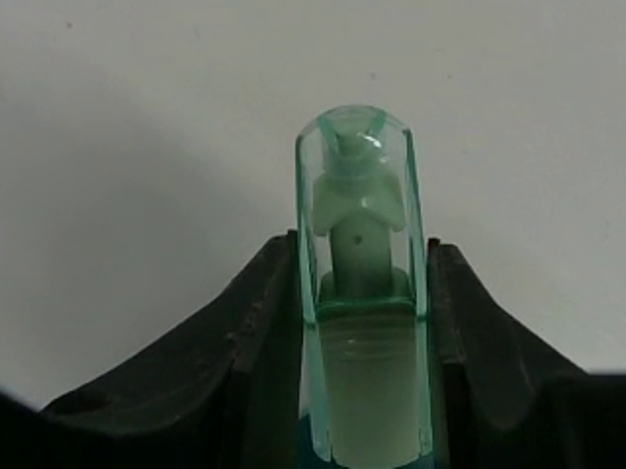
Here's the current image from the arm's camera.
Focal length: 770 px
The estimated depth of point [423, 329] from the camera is 5.4 inches.
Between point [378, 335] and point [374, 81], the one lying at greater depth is point [374, 81].
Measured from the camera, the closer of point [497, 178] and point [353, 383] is point [353, 383].
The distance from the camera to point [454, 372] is 3.3 inches.
